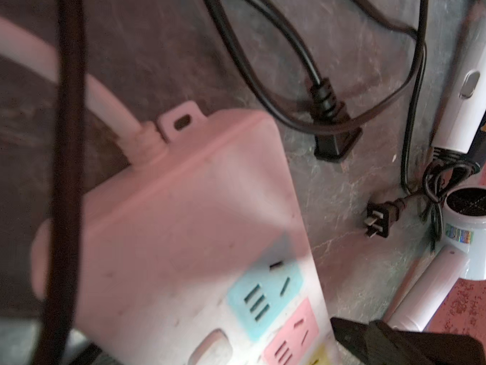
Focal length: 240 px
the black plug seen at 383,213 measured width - 3 cm
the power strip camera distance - 8 cm
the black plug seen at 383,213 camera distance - 20 cm
